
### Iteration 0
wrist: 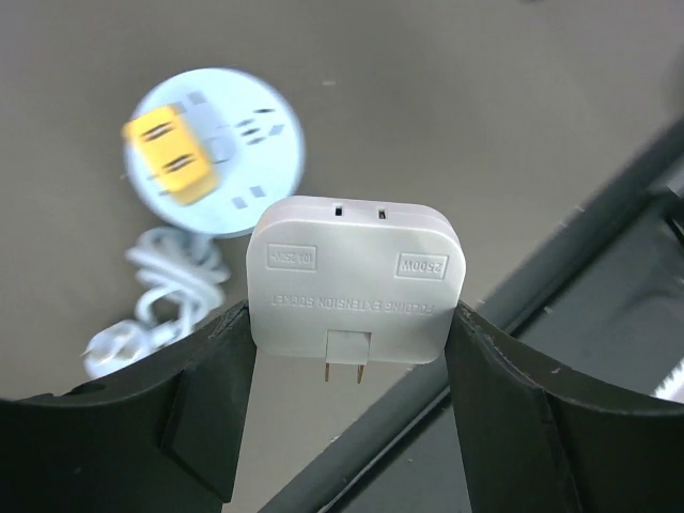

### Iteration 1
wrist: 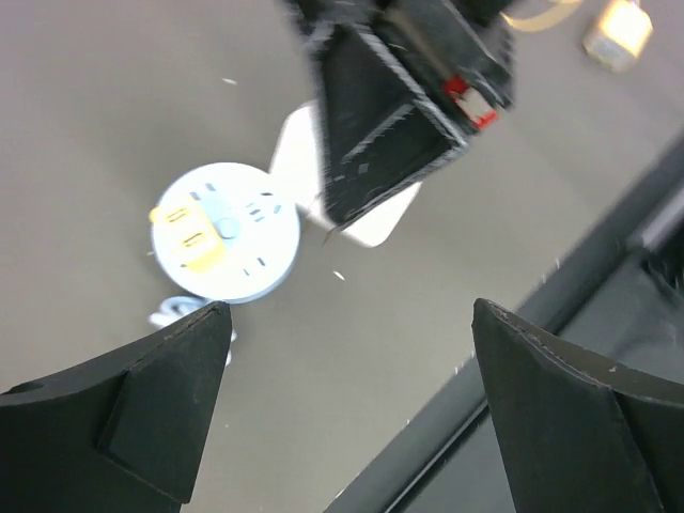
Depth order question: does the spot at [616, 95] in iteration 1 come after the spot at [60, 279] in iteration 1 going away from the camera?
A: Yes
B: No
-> A
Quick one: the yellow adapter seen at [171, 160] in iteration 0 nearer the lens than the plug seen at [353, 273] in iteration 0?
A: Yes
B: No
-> B
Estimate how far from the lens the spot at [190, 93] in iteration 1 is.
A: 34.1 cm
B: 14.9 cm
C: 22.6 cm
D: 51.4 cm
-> A
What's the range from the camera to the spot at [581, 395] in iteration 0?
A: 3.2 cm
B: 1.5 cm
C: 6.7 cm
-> C
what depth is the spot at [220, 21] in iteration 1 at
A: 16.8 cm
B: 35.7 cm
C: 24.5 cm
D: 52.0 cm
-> B
